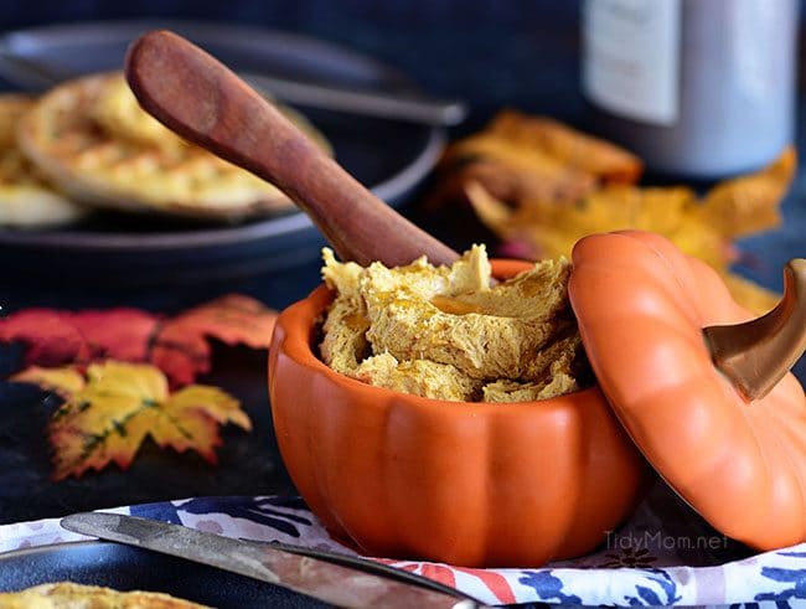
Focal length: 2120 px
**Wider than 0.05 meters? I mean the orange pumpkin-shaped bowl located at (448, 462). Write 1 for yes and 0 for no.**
1

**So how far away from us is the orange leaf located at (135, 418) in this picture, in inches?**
28

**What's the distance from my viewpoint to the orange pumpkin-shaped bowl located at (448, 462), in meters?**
0.57

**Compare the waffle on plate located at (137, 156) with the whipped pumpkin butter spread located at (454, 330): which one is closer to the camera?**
whipped pumpkin butter spread

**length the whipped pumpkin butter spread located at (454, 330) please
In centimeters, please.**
7

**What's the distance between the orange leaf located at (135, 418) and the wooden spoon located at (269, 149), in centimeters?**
12

